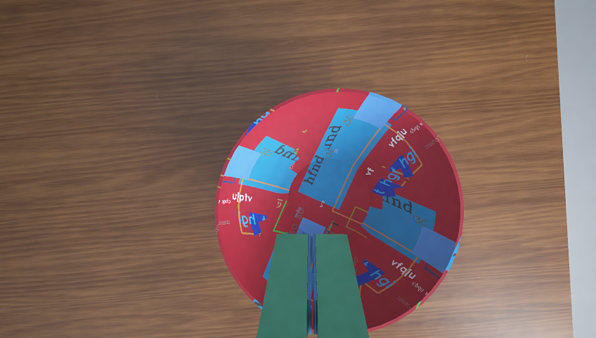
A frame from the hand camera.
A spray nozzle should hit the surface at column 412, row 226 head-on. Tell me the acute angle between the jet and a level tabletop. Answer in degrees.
Roughly 37°.
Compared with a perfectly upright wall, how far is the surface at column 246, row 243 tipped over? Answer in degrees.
Roughly 32°.
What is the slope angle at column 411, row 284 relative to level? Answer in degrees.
Roughly 63°.
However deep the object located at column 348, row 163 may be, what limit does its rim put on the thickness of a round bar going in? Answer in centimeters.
Roughly 16cm.
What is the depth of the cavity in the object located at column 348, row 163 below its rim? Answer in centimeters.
Roughly 6cm.
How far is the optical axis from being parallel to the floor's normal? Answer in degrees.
Roughly 3°.
